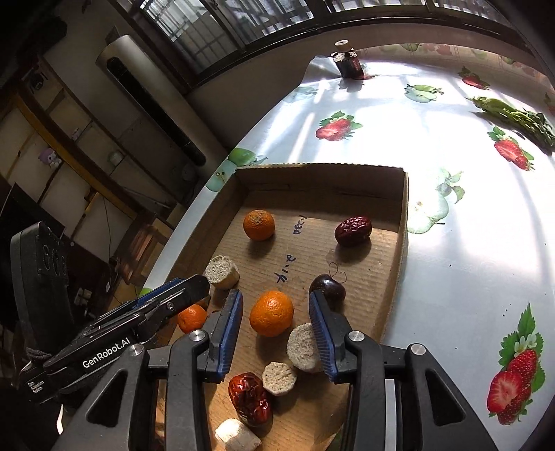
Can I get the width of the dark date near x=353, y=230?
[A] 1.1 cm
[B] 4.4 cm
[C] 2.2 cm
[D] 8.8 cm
C

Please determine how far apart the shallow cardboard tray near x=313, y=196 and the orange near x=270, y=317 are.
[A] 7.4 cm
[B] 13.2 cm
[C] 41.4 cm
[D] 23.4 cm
B

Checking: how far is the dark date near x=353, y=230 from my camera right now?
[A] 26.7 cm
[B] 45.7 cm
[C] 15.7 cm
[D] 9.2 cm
C

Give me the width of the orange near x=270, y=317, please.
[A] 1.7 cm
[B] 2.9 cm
B

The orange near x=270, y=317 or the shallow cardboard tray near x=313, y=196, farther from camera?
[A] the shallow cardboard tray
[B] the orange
A

